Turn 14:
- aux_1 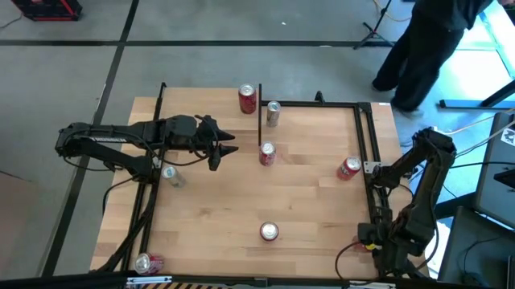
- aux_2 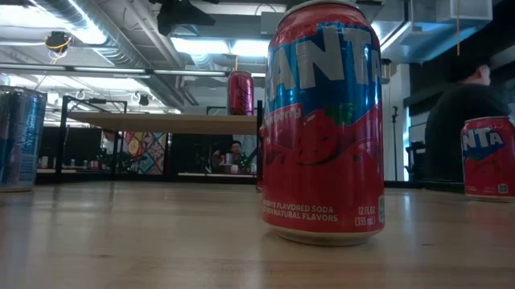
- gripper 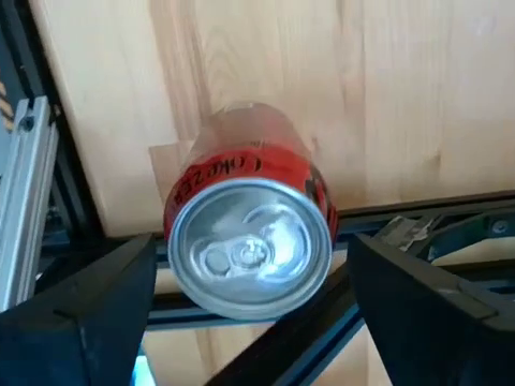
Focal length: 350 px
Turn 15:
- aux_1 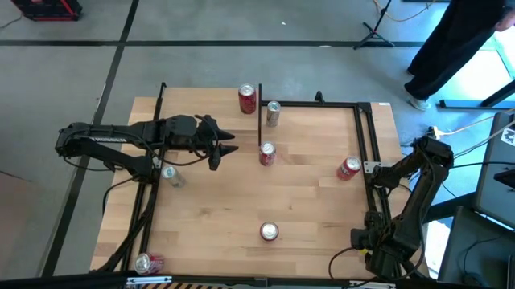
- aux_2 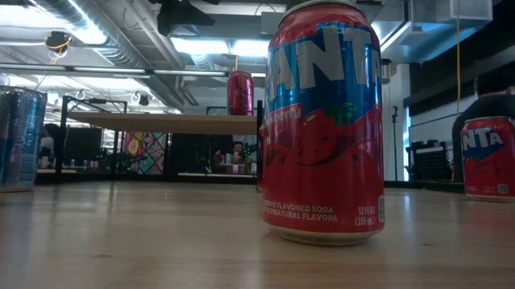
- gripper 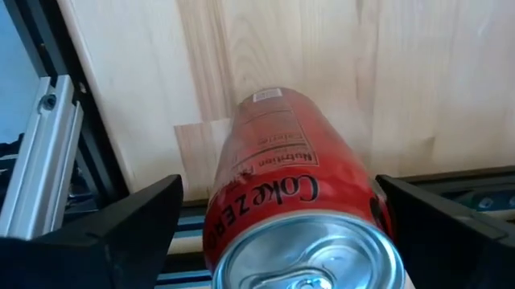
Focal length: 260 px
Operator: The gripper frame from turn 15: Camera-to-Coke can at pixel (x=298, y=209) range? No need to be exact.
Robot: Somewhere near 3 inches.
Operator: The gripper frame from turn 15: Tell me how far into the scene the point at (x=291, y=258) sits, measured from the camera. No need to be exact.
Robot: Estimated at 3 inches.
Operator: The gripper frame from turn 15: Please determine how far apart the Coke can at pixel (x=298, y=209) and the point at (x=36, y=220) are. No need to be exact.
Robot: Around 6 inches.
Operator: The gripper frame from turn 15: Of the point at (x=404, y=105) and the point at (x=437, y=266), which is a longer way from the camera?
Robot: That would be the point at (x=404, y=105).
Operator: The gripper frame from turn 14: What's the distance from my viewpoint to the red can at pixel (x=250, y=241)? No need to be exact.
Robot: Its depth is about 5 inches.
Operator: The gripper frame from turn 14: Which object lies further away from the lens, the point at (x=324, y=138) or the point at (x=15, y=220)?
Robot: It would be the point at (x=324, y=138).
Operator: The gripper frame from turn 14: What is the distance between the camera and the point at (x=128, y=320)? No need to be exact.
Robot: That's 3 inches.
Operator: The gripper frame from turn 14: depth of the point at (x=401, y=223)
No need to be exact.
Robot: About 9 inches.
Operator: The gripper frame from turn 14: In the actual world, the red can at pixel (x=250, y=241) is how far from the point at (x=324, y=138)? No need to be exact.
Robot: That's roughly 5 inches.
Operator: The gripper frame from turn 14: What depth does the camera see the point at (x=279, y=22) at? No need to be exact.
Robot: About 8 inches from the camera.
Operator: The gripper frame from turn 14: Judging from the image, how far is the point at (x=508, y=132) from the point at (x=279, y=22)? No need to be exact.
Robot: approx 6 inches
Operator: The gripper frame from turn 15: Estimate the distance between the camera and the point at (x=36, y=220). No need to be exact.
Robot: Maybe 5 inches.
